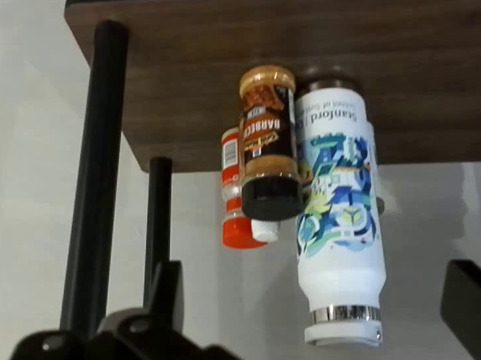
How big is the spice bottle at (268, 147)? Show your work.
Actual size ≈ 14.7 cm
Edge pixels: (263, 65), (273, 221)
Apparent size = √((273 − 263)² + (221 − 65)²) = 156 px
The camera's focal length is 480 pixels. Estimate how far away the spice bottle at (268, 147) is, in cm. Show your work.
Distance from the camera = focal length × actual size ÷ apparent size = 480 × 14.7 ÷ 156 = 45.2 cm
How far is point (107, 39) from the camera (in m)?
0.399
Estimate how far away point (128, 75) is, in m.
0.463
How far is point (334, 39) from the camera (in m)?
0.419
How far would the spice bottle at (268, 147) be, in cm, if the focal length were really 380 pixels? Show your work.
Distance from the camera = focal length × actual size ÷ apparent size = 380 × 14.7 ÷ 156 = 35.8 cm
